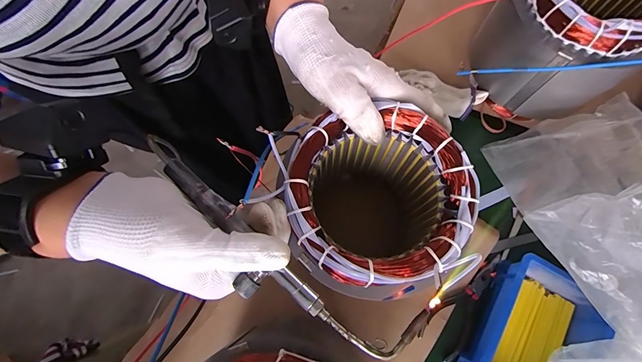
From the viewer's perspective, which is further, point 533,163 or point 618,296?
point 533,163

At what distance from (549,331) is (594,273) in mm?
106

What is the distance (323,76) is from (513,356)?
0.337 metres

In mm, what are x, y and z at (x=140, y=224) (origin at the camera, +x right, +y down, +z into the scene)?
(-98, 23, 174)

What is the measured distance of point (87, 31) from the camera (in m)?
0.237

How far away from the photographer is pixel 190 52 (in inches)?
15.45

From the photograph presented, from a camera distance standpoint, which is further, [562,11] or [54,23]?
[562,11]

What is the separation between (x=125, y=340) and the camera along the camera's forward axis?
1.087m

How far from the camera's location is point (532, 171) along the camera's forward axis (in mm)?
349

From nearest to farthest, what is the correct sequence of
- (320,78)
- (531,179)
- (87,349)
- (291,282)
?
(291,282) < (320,78) < (531,179) < (87,349)

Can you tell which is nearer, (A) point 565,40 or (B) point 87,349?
(A) point 565,40

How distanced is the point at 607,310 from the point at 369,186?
241 millimetres

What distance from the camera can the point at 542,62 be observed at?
0.316m

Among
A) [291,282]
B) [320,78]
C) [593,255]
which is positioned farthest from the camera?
[593,255]

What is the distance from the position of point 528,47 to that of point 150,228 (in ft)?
1.232

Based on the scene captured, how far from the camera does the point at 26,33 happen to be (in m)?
0.202

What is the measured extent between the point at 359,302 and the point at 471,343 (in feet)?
0.393

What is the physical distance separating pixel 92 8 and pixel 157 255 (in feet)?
0.600

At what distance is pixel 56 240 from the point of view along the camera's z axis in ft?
0.614

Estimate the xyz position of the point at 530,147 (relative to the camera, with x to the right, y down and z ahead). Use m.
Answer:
(0.231, -0.036, 0.355)

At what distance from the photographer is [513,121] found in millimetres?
422

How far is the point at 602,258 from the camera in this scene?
0.260m

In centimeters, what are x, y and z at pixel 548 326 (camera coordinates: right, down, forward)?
(24.0, 15.4, 34.1)
